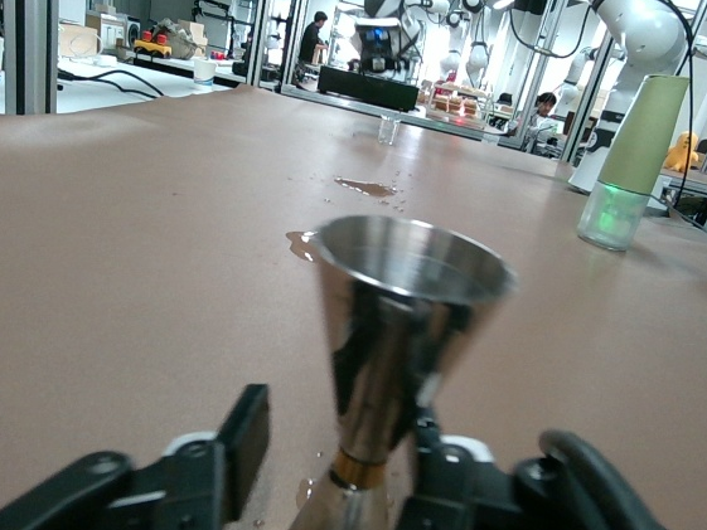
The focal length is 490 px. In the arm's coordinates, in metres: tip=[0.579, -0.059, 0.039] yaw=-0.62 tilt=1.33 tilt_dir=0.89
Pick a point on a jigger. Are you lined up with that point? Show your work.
Jigger: pixel (411, 319)
Spot straight below the gripper: (315, 517)
Gap right in the picture: about 0.006 m
Gap up in the picture: about -0.045 m, ignoring height (the point only appears above the landing spot because of the viewpoint)
Picture right, in the arm's axes = (cos(yaw), sin(yaw)) = (cos(-0.62), sin(-0.62)) = (0.814, -0.581)
Picture up, in the arm's axes = (-sin(yaw), cos(yaw)) = (0.581, 0.814)
Move = gap right * picture right + gap up * picture up = 0.006 * (0.814, -0.581) + (-0.045) * (0.581, 0.814) = (-0.021, -0.040) m
Target = tip + move = (0.579, -0.059) + (-0.021, -0.040) = (0.558, -0.099) m
Distance to move = sqrt((-0.021)^2 + (-0.040)^2) = 0.045 m
Lined up (within 0.02 m)? 0.045 >= 0.02, so no
